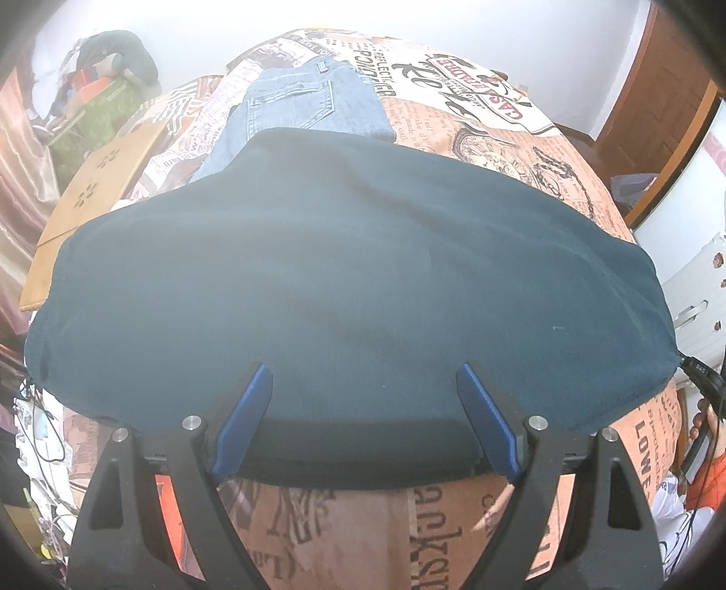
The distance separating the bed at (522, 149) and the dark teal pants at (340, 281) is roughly 367 millimetres.
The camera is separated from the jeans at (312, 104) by 271 millimetres.
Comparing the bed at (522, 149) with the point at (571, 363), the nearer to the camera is the point at (571, 363).
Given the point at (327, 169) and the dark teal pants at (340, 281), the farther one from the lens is the point at (327, 169).
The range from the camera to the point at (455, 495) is 84 millimetres.
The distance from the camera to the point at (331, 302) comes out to 143 millimetres.
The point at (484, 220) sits 175 millimetres from the camera.
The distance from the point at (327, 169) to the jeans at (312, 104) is 160 millimetres.
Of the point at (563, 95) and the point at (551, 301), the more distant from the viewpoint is the point at (563, 95).
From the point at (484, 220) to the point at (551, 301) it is 71 millimetres.
